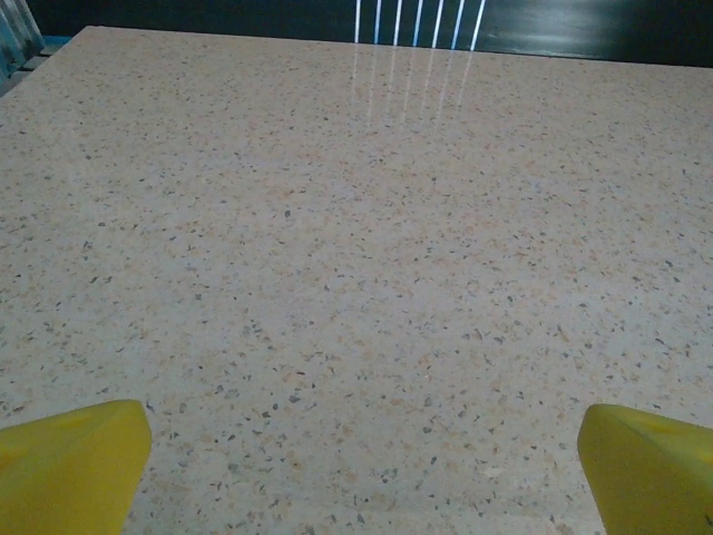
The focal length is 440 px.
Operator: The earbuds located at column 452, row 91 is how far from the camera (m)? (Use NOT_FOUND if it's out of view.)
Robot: NOT_FOUND
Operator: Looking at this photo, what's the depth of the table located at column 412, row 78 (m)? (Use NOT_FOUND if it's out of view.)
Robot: 0.365
